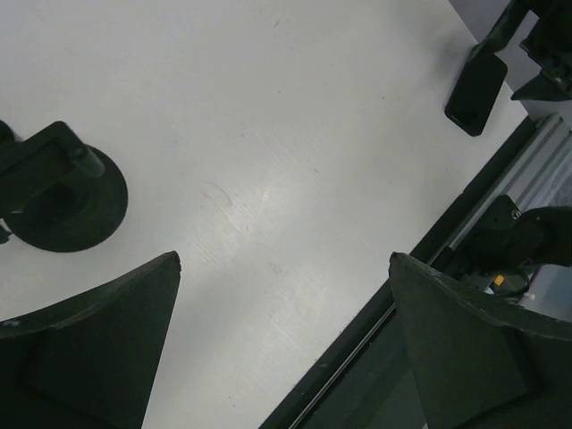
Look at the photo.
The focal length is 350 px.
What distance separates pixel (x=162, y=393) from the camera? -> It's about 0.358 metres away.
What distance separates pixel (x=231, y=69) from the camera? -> It's about 0.423 metres away.
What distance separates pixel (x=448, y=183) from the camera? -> It's about 0.512 metres away.
